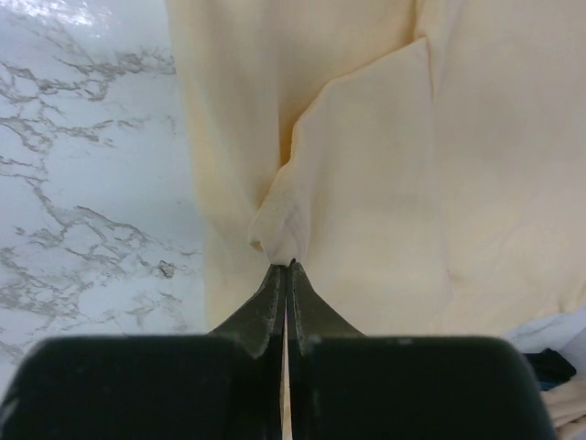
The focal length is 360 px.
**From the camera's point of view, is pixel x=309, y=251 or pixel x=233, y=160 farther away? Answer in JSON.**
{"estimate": "pixel x=309, y=251"}

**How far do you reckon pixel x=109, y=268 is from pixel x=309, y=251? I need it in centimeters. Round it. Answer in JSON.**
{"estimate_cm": 10}

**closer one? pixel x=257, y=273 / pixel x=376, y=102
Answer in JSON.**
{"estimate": "pixel x=376, y=102"}

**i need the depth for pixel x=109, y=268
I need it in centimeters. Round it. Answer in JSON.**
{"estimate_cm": 17}

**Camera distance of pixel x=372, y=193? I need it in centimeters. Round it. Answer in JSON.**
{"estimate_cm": 19}

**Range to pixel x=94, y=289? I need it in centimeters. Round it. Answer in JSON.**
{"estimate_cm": 18}

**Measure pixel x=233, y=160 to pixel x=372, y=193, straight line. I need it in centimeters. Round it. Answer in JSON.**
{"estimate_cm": 8}

